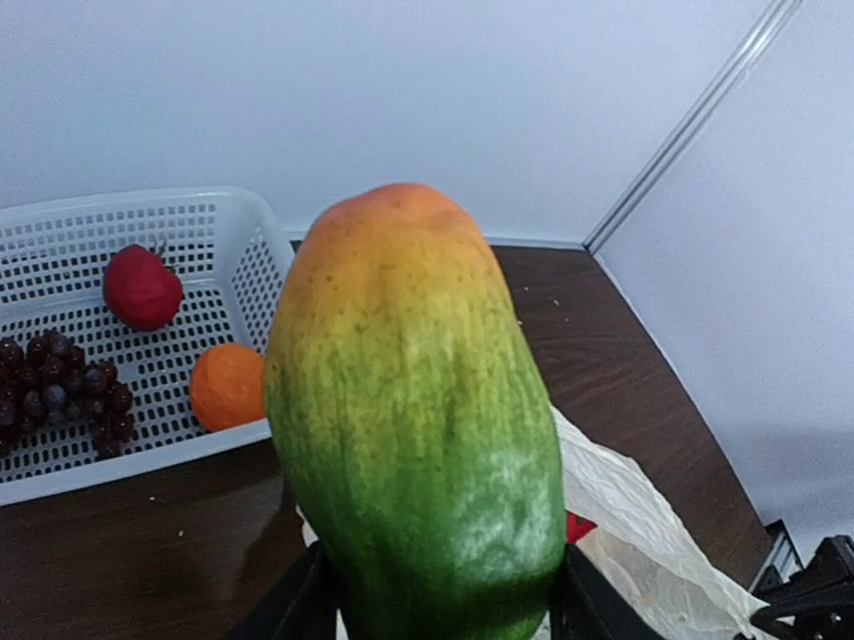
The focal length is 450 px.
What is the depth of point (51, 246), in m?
0.31
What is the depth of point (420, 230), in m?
0.08
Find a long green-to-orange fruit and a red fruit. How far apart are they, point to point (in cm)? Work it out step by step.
Long green-to-orange fruit: pixel (414, 414), depth ≈ 7.0 cm
Red fruit: pixel (140, 287), depth ≈ 32.8 cm
Difference in the image plane ≈ 25.8 cm
Depth difference = 32.8 - 7.0 = 25.8 cm
Distance = √(difference in the image plane² + depth difference²) = √(25.8² + 25.8²) = 36.5 cm
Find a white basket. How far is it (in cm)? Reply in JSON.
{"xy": [135, 202], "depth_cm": 34.1}
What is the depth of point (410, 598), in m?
0.07
